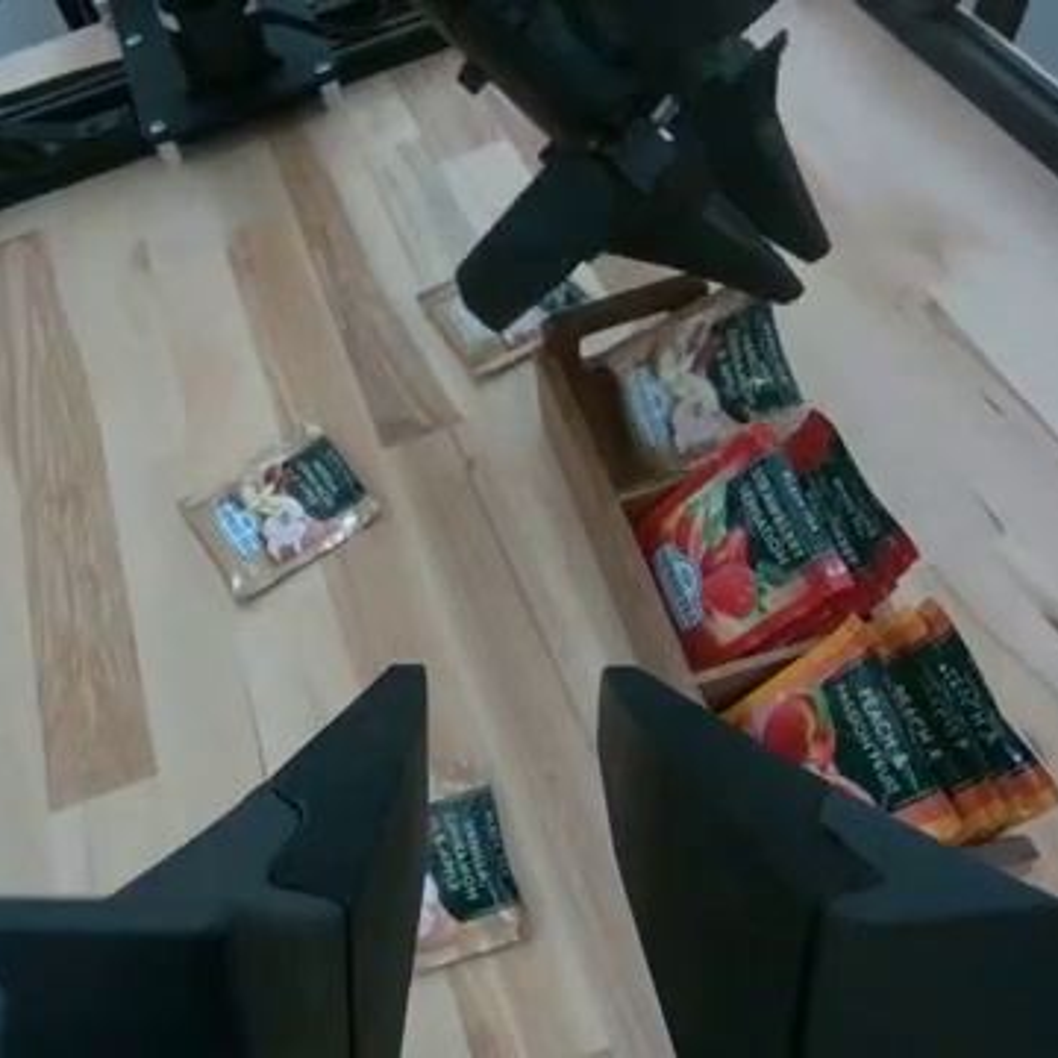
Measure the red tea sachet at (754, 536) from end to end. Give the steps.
Physical size ≈ 6.0 cm
Edges: (662, 587), (810, 507)
Size in pixels = √((810 − 662)² + (587 − 507)²) = 168 px
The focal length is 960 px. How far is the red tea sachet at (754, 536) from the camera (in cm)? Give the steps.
Distance from the camera = focal length × physical size ÷ size in pixels = 960 × 6.0 ÷ 168 = 34.3 cm
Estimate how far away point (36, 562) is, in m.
0.448
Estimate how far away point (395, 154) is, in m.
0.559
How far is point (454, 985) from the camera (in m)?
0.324
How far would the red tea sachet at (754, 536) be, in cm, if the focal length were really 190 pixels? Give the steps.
Distance from the camera = focal length × physical size ÷ size in pixels = 190 × 6.0 ÷ 168 = 6.8 cm
